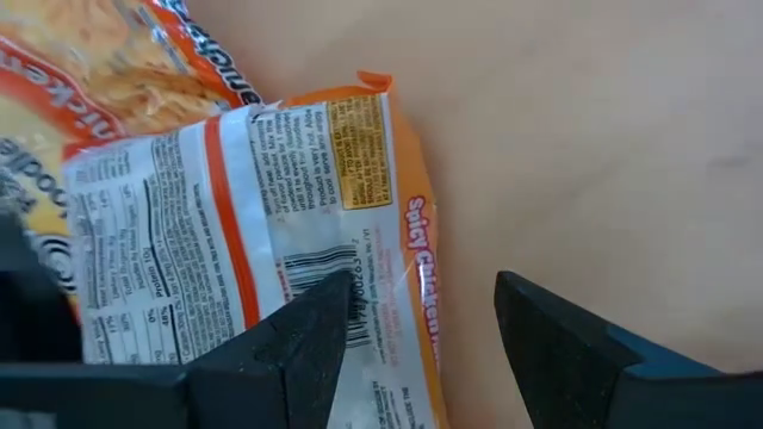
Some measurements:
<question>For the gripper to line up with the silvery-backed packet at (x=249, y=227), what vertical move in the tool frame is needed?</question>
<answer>up by 1.5cm</answer>
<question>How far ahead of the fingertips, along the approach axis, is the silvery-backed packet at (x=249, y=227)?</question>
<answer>about 0.8cm</answer>
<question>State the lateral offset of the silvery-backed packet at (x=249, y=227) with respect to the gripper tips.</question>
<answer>left by 4.9cm</answer>
